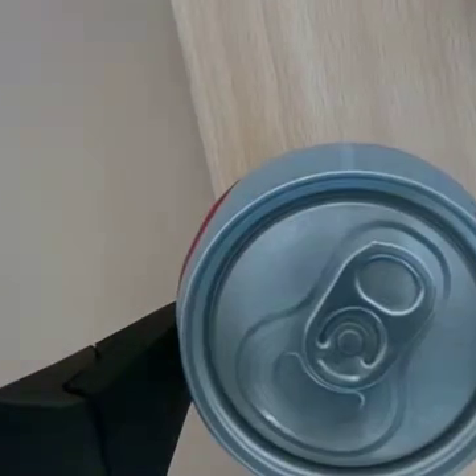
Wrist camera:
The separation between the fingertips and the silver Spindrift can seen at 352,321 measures four centimetres.
